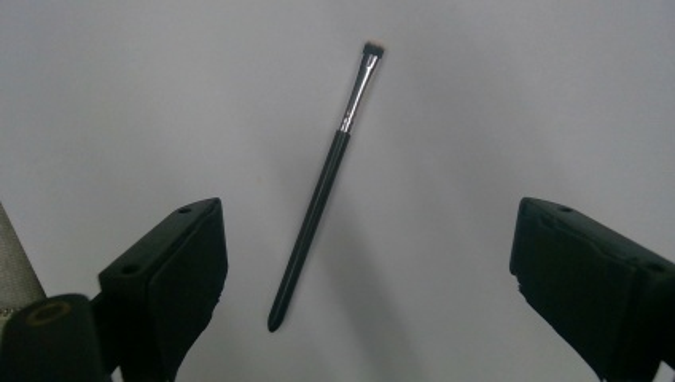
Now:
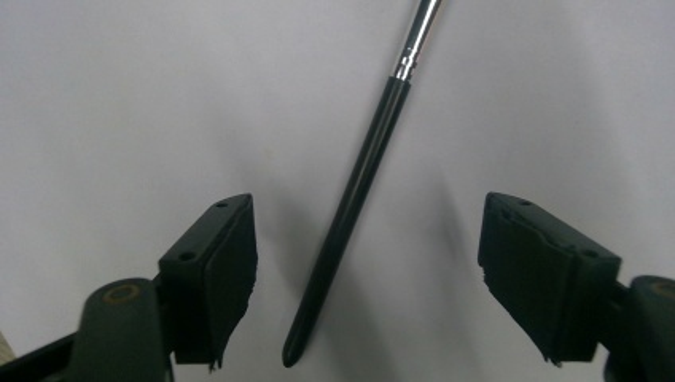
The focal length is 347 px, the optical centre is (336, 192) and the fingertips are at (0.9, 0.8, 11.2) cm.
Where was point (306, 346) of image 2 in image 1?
[286, 313]
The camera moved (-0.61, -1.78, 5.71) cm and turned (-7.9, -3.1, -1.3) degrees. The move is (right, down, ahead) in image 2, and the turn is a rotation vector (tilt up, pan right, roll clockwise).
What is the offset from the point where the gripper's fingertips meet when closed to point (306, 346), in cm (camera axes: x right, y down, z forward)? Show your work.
In image 1: (286, 313)
Lens distortion: small
Without the rotation = (286, 313) rotated by (7.9, 3.1, 1.3) degrees = (304, 260)
Parallax in y = 260 - 346 = -86 px
Pixels from centre = 260 - 192 = 68 px
Depth = (focal length × move down - pixels from centre × move ahead) / parallax = (347 × (-1.78) - 68 × 5.71) / (-86) = (-617.66 - 388.28) / (-86) = -1005.94 / (-86) = 11.7 cm
Right of the camera = (x - centre x) × depth / focal length = (306 - 336) × 11.7 / 347 = -1.0 cm
Down from the camera = (y - centre y) × depth / focal length = (346 - 192) × 11.7 / 347 = 5.2 cm
From the fingertips = (right, down, depth) - fingertips = (-1.0, 5.2, 11.7) - (0.9, 0.8, 11.2) = (-1.9, 4.4, 0.5) cm
Would closing now pinch that exact spot? no
